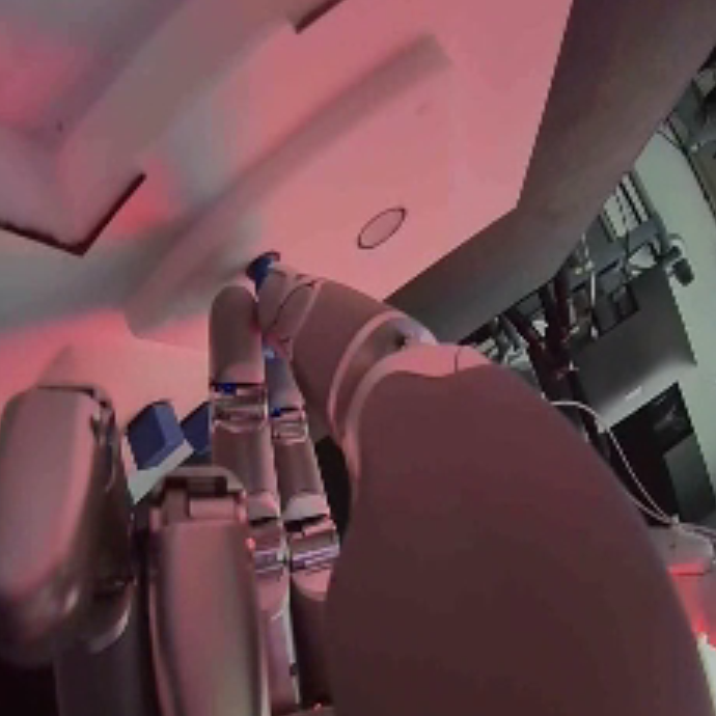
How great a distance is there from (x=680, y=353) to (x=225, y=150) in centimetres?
161.2

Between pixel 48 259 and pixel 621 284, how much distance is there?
1.604 metres

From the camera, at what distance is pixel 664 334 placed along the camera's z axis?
1238 millimetres

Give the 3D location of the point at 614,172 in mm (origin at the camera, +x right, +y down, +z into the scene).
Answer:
(211, -133, 306)

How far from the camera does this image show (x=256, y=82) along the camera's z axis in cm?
8.5

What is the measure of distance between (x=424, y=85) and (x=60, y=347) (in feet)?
0.394

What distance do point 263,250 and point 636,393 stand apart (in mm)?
1558

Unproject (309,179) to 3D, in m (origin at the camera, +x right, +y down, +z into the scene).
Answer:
(-0.013, -0.040, 0.115)

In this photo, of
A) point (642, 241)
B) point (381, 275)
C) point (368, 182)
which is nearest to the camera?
point (368, 182)

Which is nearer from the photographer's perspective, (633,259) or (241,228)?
(241,228)

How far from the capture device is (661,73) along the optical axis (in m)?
0.183

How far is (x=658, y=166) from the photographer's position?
8.075 feet

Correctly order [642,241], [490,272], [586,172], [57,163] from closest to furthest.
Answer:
[57,163] < [586,172] < [490,272] < [642,241]

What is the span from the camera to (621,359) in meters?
1.295

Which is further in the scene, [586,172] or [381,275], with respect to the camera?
[586,172]

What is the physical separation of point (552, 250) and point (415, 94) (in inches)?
15.81

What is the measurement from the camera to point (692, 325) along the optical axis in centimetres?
241.7

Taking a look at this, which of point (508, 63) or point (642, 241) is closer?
point (508, 63)

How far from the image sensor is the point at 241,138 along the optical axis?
0.312ft

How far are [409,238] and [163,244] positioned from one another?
0.118 metres

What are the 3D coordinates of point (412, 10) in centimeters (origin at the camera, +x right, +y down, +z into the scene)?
(1.2, -6.8, 9.0)

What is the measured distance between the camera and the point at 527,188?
0.251 meters

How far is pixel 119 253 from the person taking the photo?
0.100 m
